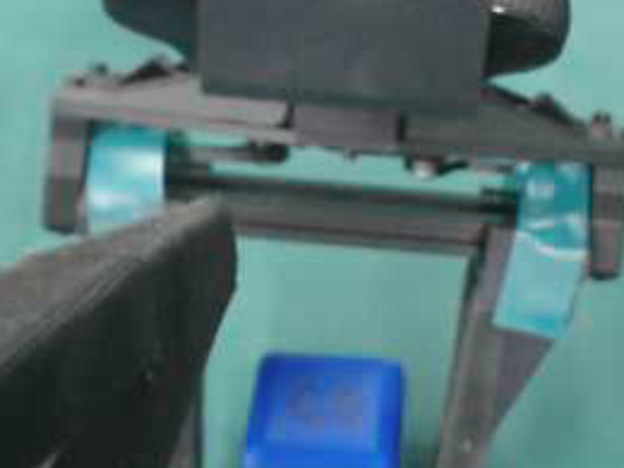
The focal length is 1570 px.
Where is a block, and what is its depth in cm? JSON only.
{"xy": [327, 452], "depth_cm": 38.8}
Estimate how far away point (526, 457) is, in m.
0.44
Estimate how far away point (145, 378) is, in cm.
13.3
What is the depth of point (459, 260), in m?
0.50
